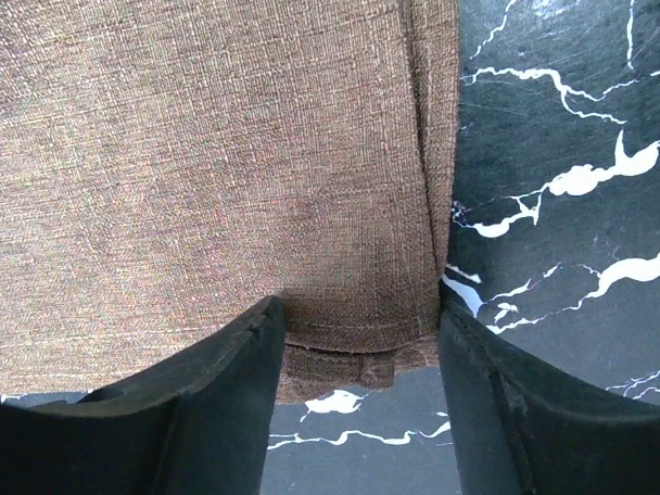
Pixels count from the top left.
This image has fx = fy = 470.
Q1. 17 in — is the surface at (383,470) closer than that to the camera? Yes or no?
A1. yes

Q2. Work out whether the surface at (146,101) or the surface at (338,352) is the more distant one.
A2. the surface at (338,352)

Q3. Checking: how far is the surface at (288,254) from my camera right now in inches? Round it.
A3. 6 in

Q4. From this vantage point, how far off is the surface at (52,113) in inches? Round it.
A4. 6 in

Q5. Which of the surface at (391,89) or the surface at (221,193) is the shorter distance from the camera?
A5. the surface at (391,89)

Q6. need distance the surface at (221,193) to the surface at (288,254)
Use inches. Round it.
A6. 1 in

